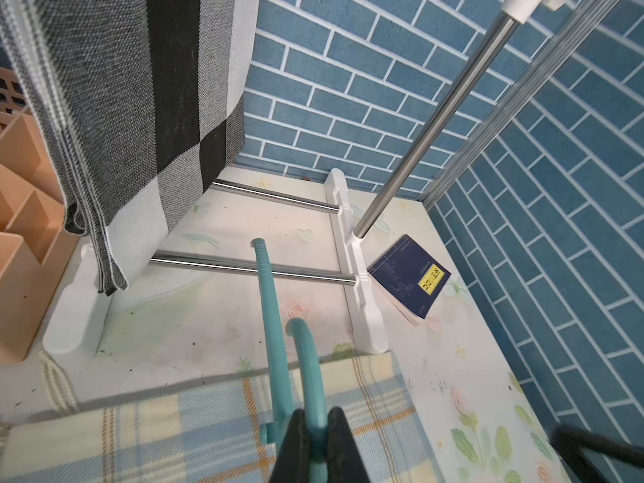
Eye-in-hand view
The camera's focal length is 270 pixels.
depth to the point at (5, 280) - 8.8 inches.
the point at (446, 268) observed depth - 25.2 inches.
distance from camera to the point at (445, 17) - 18.4 inches.
